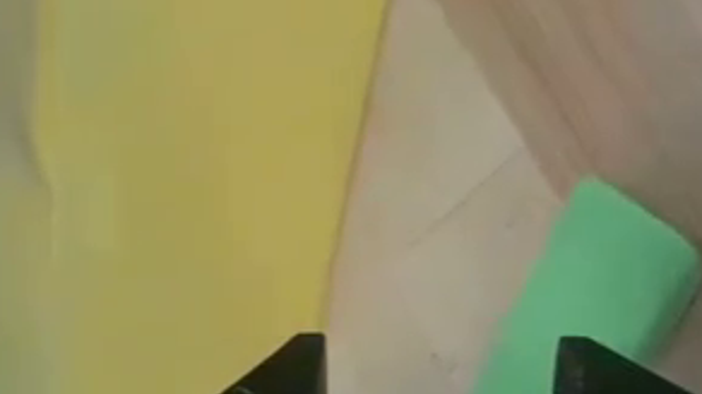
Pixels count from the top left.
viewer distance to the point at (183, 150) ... 5.6 in
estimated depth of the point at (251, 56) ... 5.6 in
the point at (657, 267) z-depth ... 4.3 in
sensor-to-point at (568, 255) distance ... 4.8 in
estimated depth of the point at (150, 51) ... 5.2 in
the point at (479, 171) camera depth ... 5.7 in
